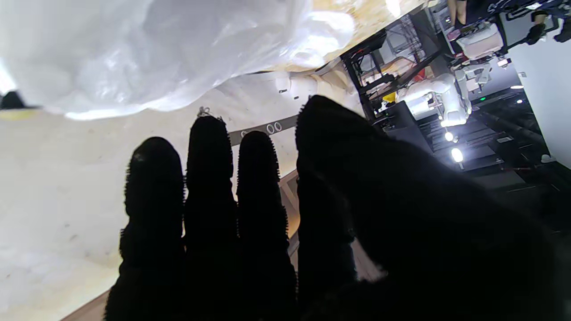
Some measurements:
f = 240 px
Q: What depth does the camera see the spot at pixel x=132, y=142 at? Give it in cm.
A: 40.4cm.
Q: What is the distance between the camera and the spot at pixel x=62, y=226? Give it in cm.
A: 30.2cm.
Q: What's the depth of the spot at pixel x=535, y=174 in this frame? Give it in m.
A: 3.388m.
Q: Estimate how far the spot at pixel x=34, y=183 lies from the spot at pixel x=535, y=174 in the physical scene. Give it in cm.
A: 504.7cm.
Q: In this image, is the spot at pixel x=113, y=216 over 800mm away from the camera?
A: No.
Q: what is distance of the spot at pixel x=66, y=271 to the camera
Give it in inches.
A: 11.2in.
